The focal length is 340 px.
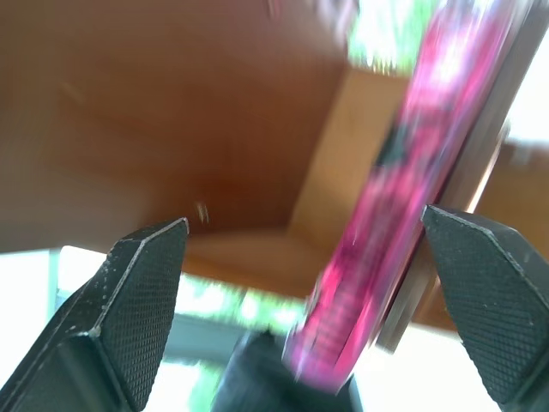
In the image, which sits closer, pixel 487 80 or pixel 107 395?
pixel 107 395

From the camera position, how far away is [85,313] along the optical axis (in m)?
0.060

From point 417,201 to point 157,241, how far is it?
0.305ft

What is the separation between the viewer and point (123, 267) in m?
0.068

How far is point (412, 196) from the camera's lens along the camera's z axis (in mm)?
126

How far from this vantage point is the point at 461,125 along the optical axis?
0.120 m

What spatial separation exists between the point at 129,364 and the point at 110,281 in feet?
0.057

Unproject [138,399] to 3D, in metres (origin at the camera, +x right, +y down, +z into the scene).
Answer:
(-0.027, 0.039, 0.067)

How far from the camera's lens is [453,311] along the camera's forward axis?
89 millimetres

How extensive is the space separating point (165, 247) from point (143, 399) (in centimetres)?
3.4

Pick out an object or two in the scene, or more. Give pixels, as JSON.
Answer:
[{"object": "pink book", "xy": [404, 180]}]

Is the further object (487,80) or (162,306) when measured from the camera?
(487,80)

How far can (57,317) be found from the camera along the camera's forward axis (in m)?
0.061

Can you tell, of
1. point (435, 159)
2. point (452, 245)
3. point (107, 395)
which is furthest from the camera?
point (435, 159)

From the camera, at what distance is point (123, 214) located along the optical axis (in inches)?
7.47

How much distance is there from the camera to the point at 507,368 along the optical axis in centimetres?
6.7

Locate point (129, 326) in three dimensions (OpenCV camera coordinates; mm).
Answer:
(-29, 24, 67)

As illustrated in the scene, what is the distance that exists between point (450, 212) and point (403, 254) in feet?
0.116
